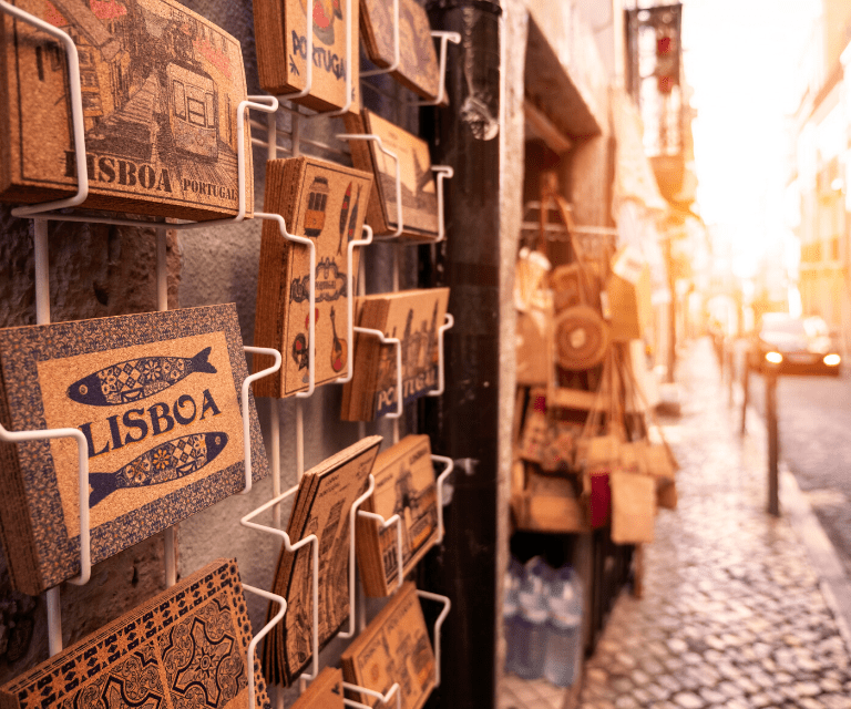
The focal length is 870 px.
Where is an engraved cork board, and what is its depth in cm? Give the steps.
Pixel: (288, 270)
Edge pixels: (290, 394), (319, 160)
Span in pixels = sqrt((319 - 290)^2 + (394 - 160)^2) = 236 px
True span: about 13.9 cm
Depth = focal length * true span / span in pixels = 870 * 13.9 / 236 = 51.2 cm
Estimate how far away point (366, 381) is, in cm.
60.8
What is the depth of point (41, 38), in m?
0.357
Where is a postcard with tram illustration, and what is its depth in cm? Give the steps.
Pixel: (334, 559)
Edge pixels: (283, 684), (349, 447)
Span in pixels = sqrt((349 - 283)^2 + (684 - 447)^2) = 246 px
True span: about 15.1 cm
Depth = focal length * true span / span in pixels = 870 * 15.1 / 246 = 53.4 cm
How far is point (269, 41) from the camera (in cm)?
48.8
